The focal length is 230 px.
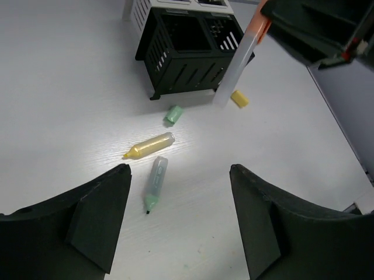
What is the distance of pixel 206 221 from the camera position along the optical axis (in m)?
0.417

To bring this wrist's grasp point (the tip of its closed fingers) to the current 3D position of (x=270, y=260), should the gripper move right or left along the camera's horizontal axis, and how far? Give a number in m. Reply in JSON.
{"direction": "right", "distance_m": 0.035}

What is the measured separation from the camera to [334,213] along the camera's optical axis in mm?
67

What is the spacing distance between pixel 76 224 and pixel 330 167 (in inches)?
27.35

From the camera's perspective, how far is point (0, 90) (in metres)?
0.353

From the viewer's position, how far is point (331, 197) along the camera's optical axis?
0.581 meters

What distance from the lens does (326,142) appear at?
66.0 centimetres

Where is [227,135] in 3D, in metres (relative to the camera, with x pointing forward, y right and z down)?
(0.514, 0.088, -0.019)

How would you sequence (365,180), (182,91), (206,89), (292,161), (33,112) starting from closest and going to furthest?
(33,112) → (182,91) → (206,89) → (292,161) → (365,180)

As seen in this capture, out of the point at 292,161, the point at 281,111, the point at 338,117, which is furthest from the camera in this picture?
the point at 338,117

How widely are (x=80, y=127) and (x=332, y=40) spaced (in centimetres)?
36.5

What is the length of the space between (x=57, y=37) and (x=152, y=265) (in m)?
0.440

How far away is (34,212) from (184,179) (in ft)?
1.192

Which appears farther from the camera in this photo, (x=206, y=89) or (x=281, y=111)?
(x=281, y=111)

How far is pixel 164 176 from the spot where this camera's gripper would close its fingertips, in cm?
26.5

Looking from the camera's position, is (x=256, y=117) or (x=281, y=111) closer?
(x=256, y=117)

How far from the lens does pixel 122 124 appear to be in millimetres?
417

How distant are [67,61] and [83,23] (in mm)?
106

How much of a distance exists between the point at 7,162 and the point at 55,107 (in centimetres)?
11.0

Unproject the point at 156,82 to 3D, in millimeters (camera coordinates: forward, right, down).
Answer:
(429, -60, -114)

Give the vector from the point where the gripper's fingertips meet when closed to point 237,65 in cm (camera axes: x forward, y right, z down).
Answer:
(8.0, 5.5, -9.5)

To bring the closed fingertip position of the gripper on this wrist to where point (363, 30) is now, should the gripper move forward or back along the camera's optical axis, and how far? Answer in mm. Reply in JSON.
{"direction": "forward", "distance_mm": 48}

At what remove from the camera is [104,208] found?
0.108 metres

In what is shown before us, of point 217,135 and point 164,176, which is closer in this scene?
point 164,176

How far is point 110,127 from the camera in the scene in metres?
0.406

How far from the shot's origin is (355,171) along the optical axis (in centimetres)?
66.6

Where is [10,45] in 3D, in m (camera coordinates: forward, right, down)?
(0.385, -0.303, -0.167)
